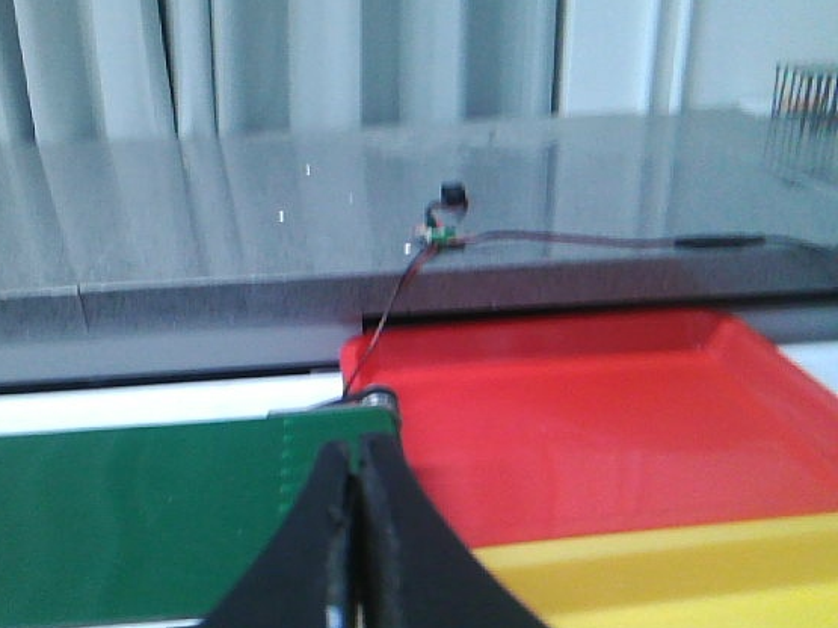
* **Euclidean distance to the yellow tray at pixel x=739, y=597 from fingertips:** 14.2 inches
